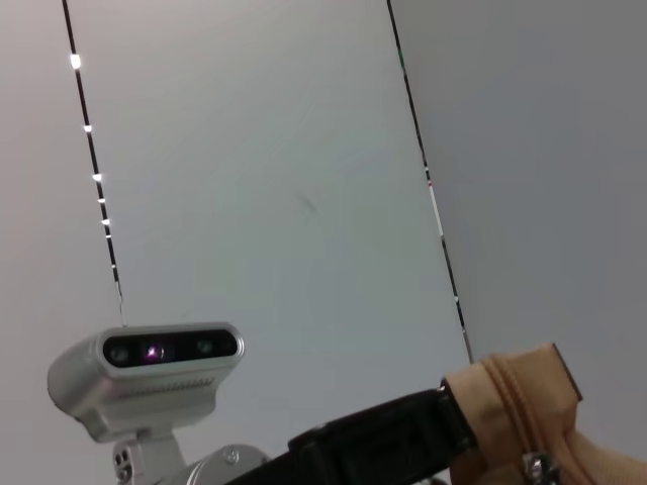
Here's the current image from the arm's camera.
Estimate depth: the surface at [386, 17].
a) 51.9 centimeters
b) 33.1 centimeters
c) 21.1 centimeters
d) 81.5 centimeters
d)
Estimate depth: the surface at [50, 208].
a) 70.4 centimeters
b) 151.8 centimeters
a)
Estimate depth: the surface at [135, 111].
a) 41.3 centimeters
b) 73.4 centimeters
b)
Estimate depth: the surface at [224, 23].
a) 38.5 centimeters
b) 9.8 centimeters
c) 19.4 centimeters
d) 76.5 centimeters
d)
Estimate depth: the surface at [393, 98].
a) 81.3 centimeters
b) 20.5 centimeters
c) 40.8 centimeters
a)
Estimate depth: the surface at [128, 228].
a) 72.4 centimeters
b) 34.1 centimeters
a)
How far is the surface at [135, 111] from the surface at [393, 98]?
a) 32.7 centimeters
b) 61.7 centimeters
c) 17.3 centimeters
a)
